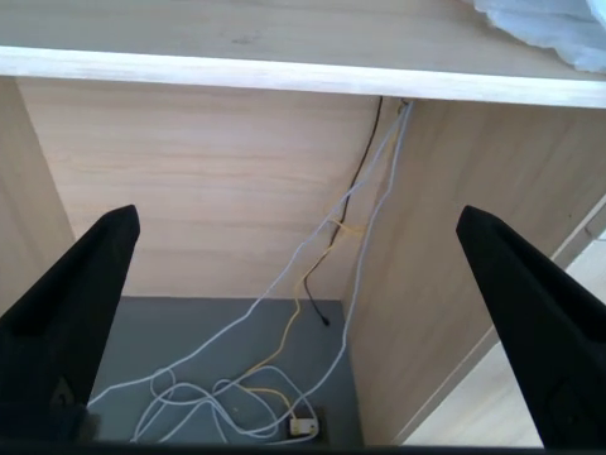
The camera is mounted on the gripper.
Estimate depth: the spot at pixel (288, 263). Tell me briefly.
=> Looks like 46 inches.
From this vantage point, how far off is the spot at pixel (554, 218)? Tell me briefly.
=> Somewhere near 19 inches.
Camera distance of the spot at pixel (419, 402)? Tell me briefly.
=> That's 31 inches.
Quick one: depth of the spot at pixel (308, 162)? Tell me briefly.
=> The spot at pixel (308, 162) sits about 37 inches away.
Which of the spot at pixel (251, 186) and the spot at pixel (552, 51) is at the front, depth-wise? Tell me briefly.
=> The closer one is the spot at pixel (552, 51).
If you stretched a string from the spot at pixel (251, 186) straight to the spot at pixel (288, 263), how long would it be? Tell me briefly.
=> Around 11 inches, point to point.
how far between the spot at pixel (554, 218) and the spot at pixel (552, 51)
Tell me briefly.
=> roughly 9 inches
How far does the camera sit from the spot at pixel (487, 123)? Tell me briefly.
=> 24 inches.
